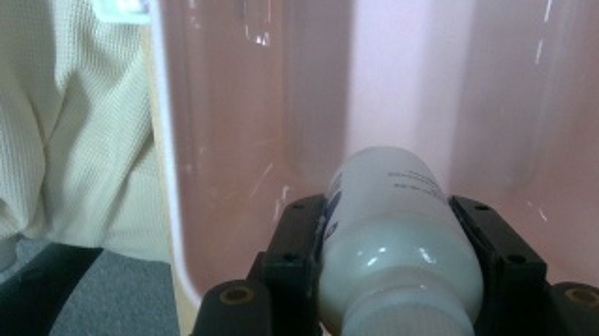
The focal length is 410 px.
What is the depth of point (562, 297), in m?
0.072
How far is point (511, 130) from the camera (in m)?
0.219
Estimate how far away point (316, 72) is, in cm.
21.2
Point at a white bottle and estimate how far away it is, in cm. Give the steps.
Location: (402, 282)
Edge pixels: (320, 290), (481, 290)
Apparent size = 481 − 320 = 161 px
Real size ≈ 3.1 cm
Depth = focal length × real size ÷ apparent size = 410 × 3.1 ÷ 161 = 7.9 cm
